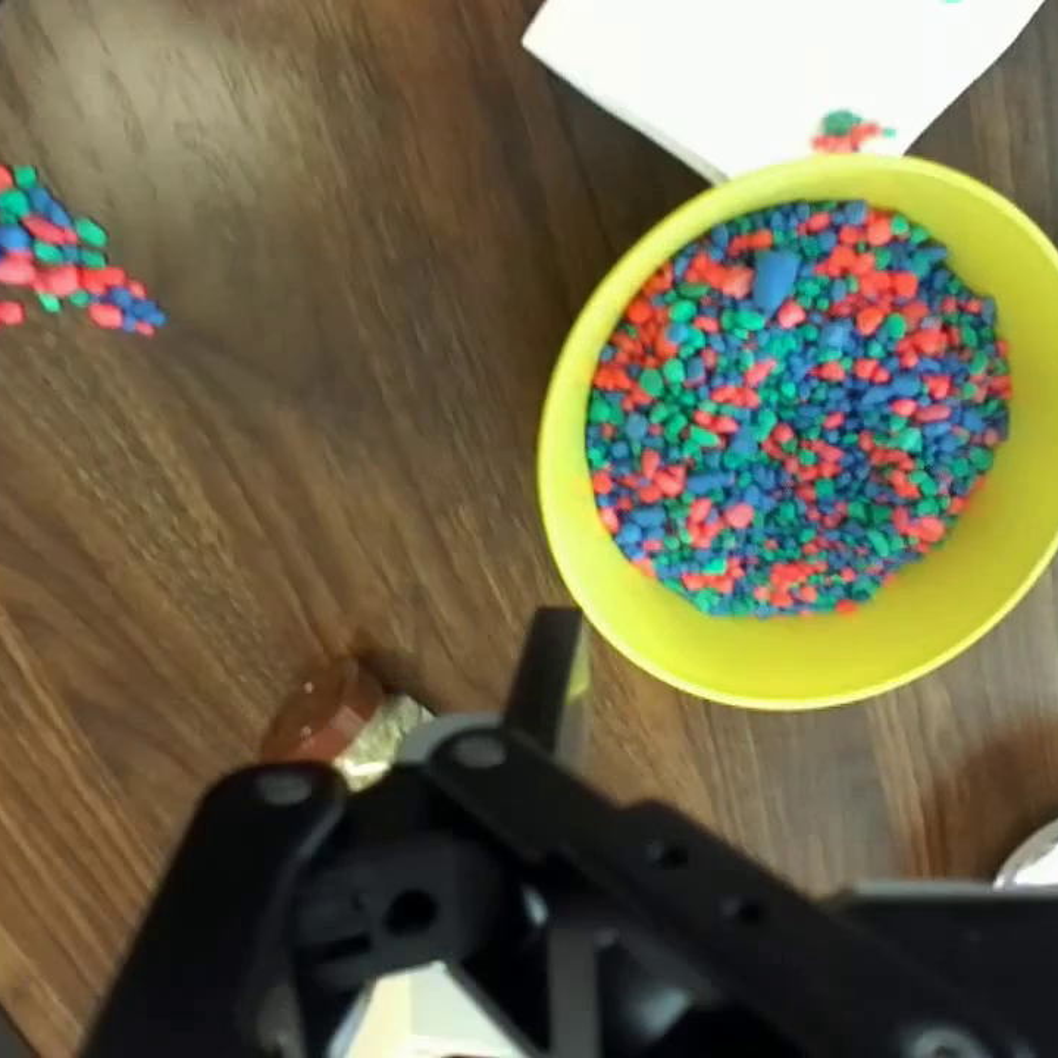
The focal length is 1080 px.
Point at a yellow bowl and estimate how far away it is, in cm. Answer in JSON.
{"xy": [785, 663], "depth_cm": 36.5}
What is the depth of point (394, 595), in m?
0.382
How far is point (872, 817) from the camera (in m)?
0.474
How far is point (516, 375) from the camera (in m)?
0.360
